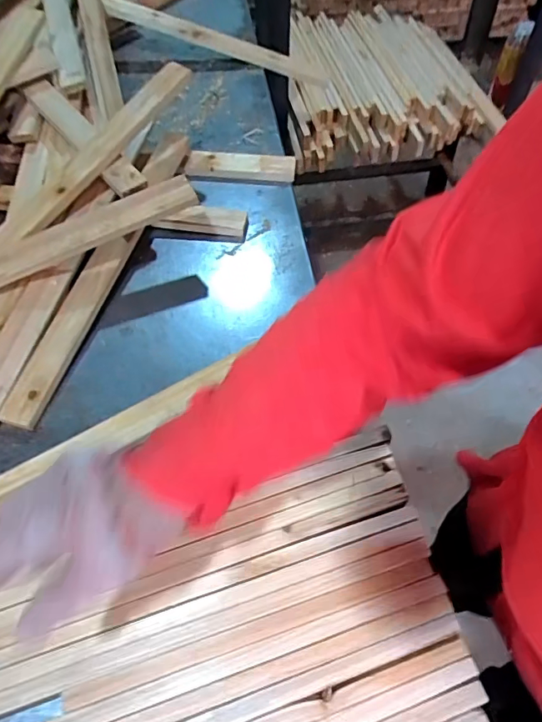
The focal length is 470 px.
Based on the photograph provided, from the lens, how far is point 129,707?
0.351m

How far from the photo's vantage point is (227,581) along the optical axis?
0.397 m

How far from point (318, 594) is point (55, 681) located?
21.2 centimetres

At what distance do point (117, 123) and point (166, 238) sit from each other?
0.166 metres

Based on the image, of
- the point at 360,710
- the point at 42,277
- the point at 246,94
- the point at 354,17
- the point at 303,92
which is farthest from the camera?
the point at 354,17

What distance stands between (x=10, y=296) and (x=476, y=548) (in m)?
0.583

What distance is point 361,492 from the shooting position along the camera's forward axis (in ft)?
1.436

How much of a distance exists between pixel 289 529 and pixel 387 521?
0.088 m

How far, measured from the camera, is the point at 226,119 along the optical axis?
0.843 metres

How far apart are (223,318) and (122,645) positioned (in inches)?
14.20

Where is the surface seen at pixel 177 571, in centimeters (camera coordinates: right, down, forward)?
(-7.9, 17.8, 40.0)

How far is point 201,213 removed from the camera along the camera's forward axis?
2.190 feet

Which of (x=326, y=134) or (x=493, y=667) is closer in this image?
(x=493, y=667)

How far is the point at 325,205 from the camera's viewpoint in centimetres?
179.0

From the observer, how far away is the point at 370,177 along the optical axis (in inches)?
68.25

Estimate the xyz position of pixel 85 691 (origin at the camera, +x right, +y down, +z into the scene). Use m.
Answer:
(-0.140, 0.249, 0.357)

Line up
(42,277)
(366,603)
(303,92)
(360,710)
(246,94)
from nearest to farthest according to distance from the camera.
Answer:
(360,710) → (366,603) → (42,277) → (246,94) → (303,92)

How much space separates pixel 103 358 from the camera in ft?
1.854

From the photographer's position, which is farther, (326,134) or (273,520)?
(326,134)

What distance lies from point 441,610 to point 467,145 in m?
1.783

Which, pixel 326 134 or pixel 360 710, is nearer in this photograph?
pixel 360 710

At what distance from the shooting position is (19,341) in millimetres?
551

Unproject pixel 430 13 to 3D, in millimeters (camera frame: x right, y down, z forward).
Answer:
(680, -1478, 2013)
